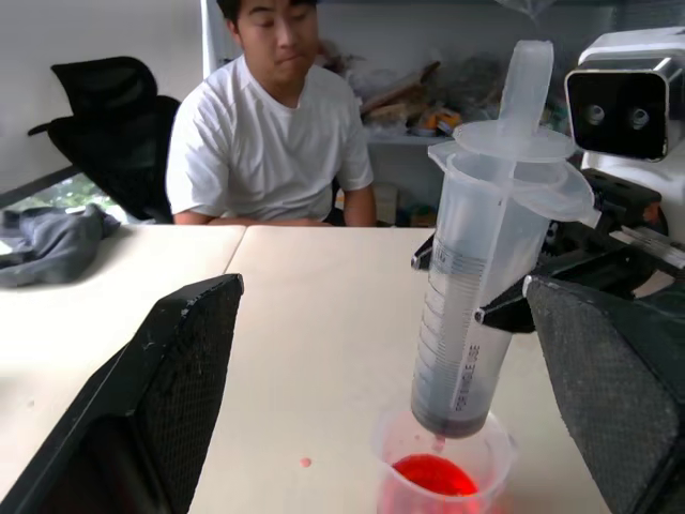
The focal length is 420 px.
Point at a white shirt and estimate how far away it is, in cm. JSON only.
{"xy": [253, 157], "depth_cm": 94.8}
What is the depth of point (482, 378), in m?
0.18
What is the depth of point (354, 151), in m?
1.12
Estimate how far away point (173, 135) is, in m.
0.91
